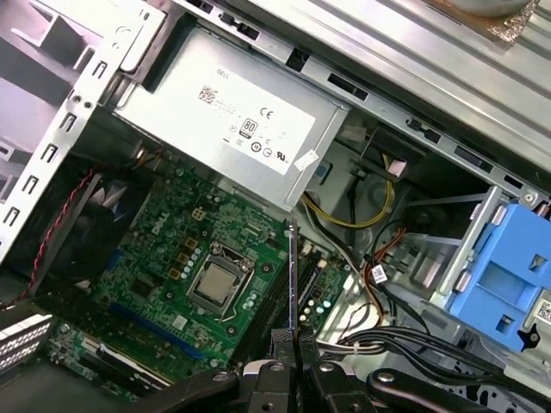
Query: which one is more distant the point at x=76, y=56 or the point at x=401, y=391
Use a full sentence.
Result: Of the two, the point at x=76, y=56 and the point at x=401, y=391, the farther is the point at x=76, y=56.
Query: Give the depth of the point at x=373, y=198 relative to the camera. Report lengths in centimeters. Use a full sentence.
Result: The range from the camera to the point at x=373, y=198 is 37.2 cm.
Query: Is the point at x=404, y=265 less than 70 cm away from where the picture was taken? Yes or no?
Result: Yes
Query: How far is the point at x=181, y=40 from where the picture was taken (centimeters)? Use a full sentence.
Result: The picture puts the point at x=181, y=40 at a depth of 22.2 cm.
